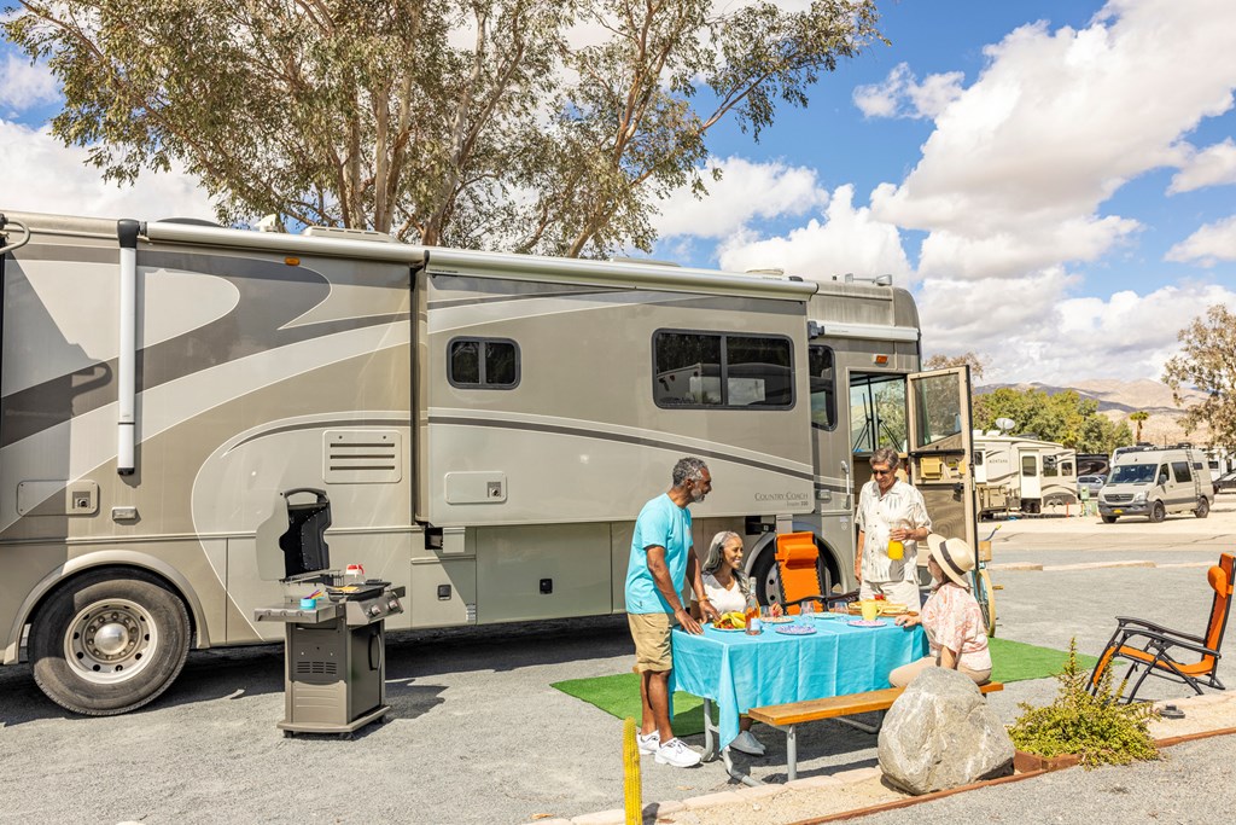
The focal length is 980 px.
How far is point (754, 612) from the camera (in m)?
5.375
